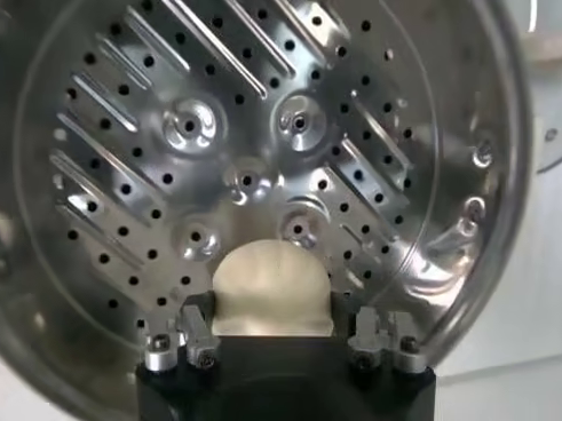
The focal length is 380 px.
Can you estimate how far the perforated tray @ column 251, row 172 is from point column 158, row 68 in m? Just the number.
0.085
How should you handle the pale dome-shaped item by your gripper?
Hold it lightly and avoid squeezing, since it looks soft and could be dented.
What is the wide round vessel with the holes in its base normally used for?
Steaming food
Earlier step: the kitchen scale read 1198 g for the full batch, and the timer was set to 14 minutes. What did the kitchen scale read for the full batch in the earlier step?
The kitchen scale read 1198 g for the full batch.
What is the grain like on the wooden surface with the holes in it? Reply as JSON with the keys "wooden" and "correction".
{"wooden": false, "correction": "The surface with the holes is shiny metal, so it has no wood grain."}
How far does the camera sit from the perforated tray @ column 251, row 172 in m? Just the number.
0.249
